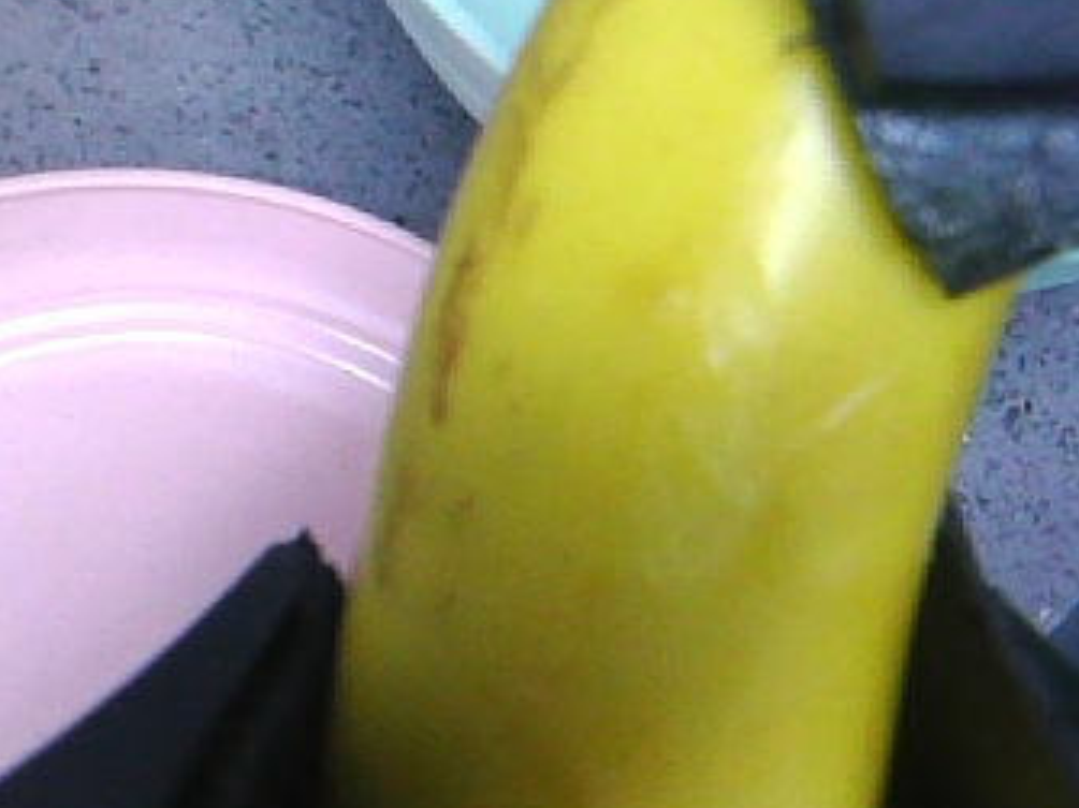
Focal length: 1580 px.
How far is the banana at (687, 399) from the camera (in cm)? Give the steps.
Actual size ≈ 3.6 cm
Opposite edges: (415, 354), (958, 445)
Apparent size = √((958 - 415)² + (445 - 354)²) = 551 px
Distance from the camera = focal length × actual size / apparent size = 1580 × 3.6 / 551 = 10.3 cm
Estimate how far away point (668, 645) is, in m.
0.095
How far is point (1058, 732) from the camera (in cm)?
9.3
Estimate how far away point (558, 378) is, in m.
0.095
